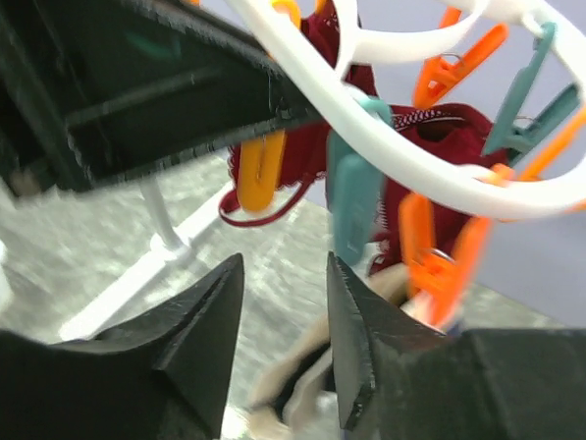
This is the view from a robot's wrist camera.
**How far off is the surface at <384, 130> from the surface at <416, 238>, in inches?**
1.8 inches

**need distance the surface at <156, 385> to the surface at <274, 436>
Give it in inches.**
9.6 inches

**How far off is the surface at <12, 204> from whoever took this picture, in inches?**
26.8 inches

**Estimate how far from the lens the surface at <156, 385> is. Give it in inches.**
2.5 inches

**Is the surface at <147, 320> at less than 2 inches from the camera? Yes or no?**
no

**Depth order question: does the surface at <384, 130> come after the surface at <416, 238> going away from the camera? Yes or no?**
no

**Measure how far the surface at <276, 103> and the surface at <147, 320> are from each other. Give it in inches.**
3.0 inches

